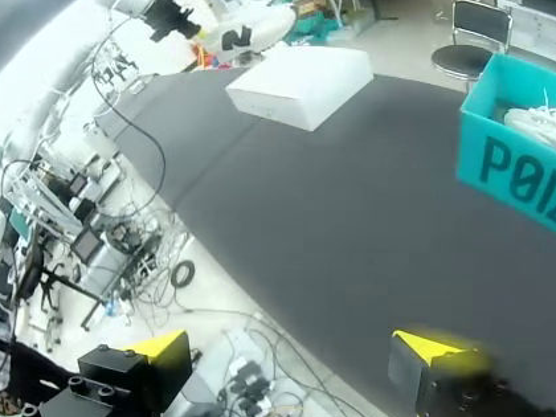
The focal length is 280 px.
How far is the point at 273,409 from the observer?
0.885 meters

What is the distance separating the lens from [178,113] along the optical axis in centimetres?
123.8

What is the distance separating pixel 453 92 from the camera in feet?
1.921

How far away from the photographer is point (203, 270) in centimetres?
163.3

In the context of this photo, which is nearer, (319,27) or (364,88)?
(364,88)

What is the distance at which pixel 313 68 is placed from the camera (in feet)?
2.352

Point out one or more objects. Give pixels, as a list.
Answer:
- teal box [555,199]

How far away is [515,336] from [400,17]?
3.954m

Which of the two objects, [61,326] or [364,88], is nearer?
[364,88]

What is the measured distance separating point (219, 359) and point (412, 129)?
1.215m

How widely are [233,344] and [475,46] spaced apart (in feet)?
6.367

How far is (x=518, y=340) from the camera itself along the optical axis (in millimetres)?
251

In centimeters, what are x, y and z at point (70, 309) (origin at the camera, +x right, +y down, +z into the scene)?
(-214.6, 95.3, 214.4)

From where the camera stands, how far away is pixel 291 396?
35.55 inches

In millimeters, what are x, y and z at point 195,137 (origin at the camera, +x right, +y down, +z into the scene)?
(-304, -266, 977)

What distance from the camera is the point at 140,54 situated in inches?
146.43

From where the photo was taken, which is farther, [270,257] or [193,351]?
[193,351]

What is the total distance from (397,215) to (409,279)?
12.4 centimetres
